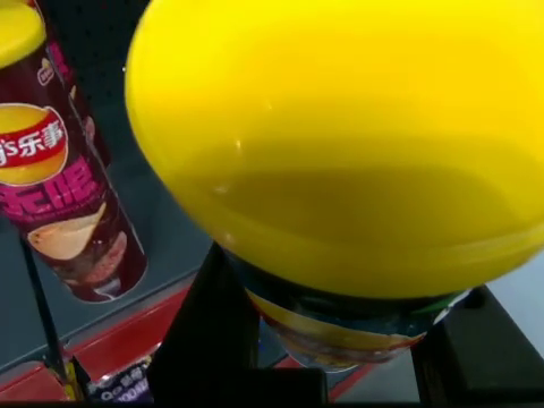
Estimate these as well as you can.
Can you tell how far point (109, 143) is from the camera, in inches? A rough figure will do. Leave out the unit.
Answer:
17
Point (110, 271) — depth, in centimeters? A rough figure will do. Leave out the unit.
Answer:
27
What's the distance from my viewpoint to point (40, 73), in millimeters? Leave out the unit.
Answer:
169
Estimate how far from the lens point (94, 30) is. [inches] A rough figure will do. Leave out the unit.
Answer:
17
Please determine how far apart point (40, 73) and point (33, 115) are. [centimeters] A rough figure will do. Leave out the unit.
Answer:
2
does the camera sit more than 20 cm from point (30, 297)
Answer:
yes
